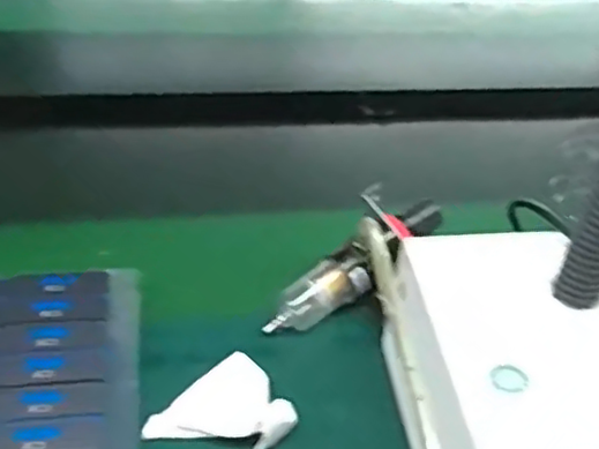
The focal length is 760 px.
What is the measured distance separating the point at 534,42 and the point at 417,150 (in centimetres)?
33.3

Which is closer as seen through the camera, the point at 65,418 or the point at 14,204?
the point at 65,418

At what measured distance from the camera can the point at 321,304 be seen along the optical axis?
21.13 inches

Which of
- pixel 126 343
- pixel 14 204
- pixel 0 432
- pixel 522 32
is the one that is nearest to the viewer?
pixel 0 432

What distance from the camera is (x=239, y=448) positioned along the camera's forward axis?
0.459 m

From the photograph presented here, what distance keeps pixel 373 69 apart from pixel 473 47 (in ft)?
0.467

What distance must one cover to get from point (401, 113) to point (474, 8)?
31.4cm

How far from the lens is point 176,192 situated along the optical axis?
2.585 ft

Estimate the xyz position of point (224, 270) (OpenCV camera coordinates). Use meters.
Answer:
(-0.065, 0.041, 0.669)

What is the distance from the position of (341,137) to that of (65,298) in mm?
376

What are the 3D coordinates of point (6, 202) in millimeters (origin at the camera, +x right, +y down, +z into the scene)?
(-271, -19, 733)

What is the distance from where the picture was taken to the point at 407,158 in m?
0.818

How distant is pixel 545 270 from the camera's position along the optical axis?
0.453 meters

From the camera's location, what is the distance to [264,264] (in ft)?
2.229

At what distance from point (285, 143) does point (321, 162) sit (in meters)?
0.042

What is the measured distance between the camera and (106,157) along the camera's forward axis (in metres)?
0.757

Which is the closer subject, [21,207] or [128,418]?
[128,418]

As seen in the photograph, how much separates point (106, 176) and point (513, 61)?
0.588 metres

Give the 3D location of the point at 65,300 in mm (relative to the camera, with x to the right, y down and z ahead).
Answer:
(-161, 53, 535)

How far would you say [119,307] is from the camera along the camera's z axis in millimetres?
526

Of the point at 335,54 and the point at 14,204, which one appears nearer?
the point at 14,204

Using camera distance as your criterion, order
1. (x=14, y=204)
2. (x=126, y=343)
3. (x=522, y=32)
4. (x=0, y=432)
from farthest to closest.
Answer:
(x=522, y=32) > (x=14, y=204) > (x=126, y=343) > (x=0, y=432)

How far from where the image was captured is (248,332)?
1.781 ft
